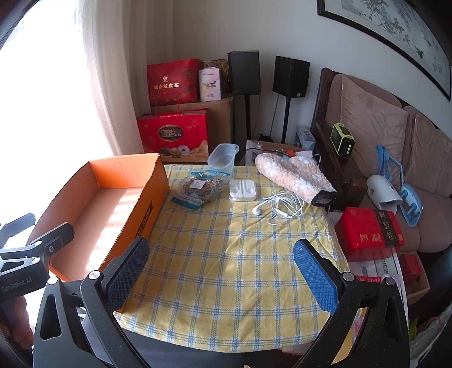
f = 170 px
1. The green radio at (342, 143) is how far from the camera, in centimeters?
about 49.7 centimeters
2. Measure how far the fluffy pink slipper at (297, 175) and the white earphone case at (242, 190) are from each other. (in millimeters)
about 120 millimeters
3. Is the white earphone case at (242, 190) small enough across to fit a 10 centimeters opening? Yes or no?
yes
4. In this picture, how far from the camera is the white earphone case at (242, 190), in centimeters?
about 37.2 centimeters
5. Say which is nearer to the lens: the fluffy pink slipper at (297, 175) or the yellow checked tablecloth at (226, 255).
the yellow checked tablecloth
